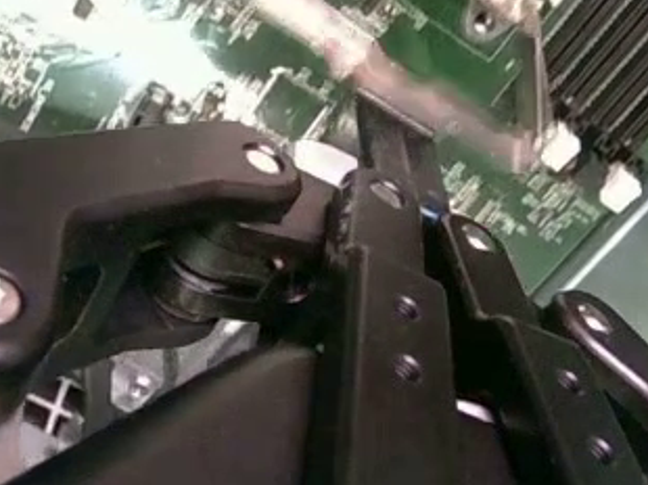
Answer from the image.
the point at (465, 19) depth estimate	7.8 inches
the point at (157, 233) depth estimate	4.1 inches
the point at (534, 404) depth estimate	3.6 inches
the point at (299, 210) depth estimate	4.9 inches
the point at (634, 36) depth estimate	7.8 inches
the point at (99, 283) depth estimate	4.2 inches
